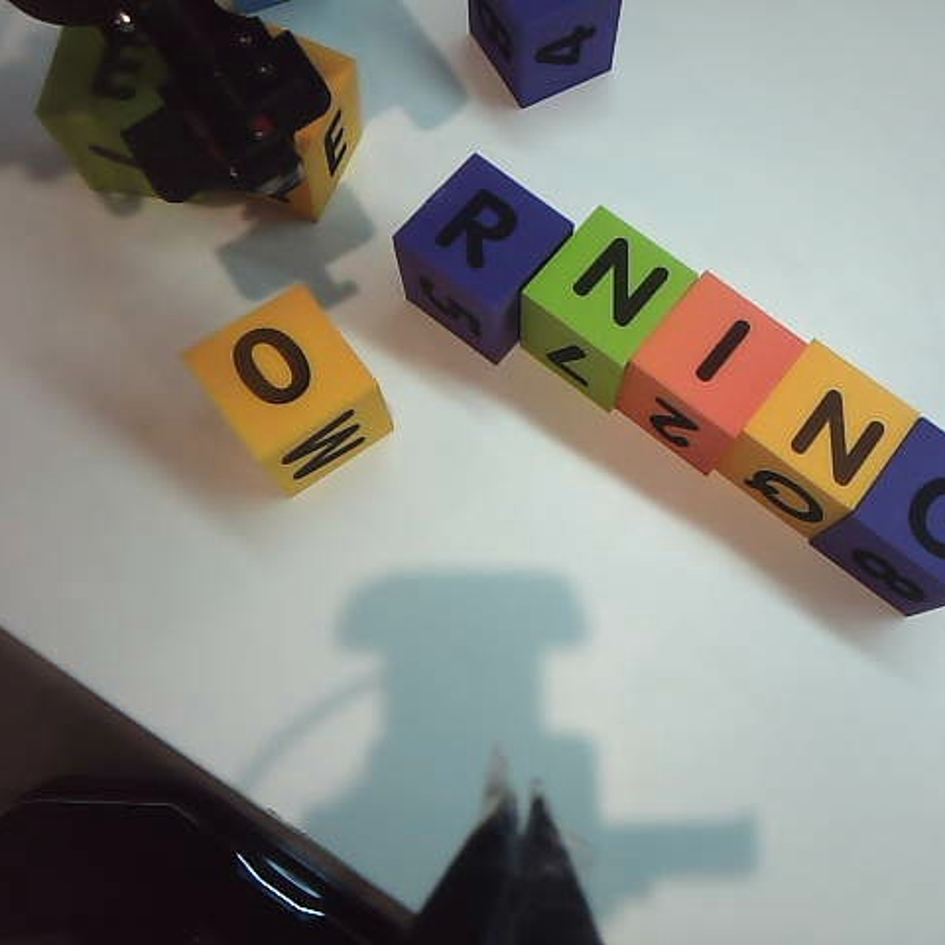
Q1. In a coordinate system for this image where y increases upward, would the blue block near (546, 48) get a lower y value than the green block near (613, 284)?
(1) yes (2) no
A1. (2)

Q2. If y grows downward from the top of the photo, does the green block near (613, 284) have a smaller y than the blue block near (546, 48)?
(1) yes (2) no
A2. (2)

